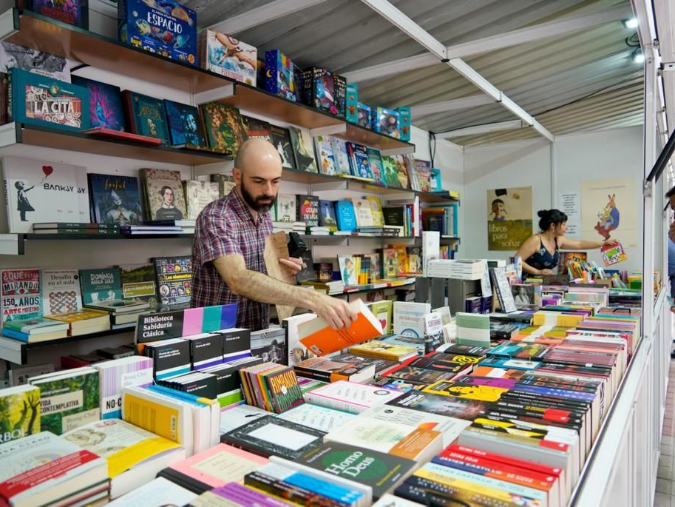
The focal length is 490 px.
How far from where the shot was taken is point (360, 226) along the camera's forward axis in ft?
16.1

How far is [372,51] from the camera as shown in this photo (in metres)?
3.93

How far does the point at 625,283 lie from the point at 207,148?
4427mm

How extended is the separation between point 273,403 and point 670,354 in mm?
6538

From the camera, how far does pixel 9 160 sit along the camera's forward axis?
236 cm

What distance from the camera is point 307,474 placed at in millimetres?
948

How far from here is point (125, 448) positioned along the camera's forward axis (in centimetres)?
105

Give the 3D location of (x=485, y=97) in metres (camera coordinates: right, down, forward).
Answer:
(1.48, -1.57, 4.91)

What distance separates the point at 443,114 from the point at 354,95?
1853mm

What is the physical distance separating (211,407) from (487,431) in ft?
2.12

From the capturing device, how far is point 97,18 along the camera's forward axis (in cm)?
276

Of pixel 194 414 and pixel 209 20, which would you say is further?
pixel 209 20

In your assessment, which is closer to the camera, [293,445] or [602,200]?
[293,445]

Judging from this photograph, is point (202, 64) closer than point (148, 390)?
No

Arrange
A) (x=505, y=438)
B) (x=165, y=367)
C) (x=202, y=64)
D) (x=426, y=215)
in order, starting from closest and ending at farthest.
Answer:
(x=505, y=438)
(x=165, y=367)
(x=202, y=64)
(x=426, y=215)

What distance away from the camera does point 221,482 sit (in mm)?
964

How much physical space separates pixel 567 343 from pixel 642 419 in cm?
40

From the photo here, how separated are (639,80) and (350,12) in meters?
4.05

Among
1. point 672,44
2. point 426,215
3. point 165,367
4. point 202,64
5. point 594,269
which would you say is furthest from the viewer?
point 426,215

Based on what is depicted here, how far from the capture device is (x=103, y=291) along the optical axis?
273cm

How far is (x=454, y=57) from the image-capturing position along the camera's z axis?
12.3 feet

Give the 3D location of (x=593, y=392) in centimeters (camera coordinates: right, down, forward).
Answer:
(73, 40, 140)

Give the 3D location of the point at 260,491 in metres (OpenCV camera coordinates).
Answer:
(-0.14, 0.45, 0.91)
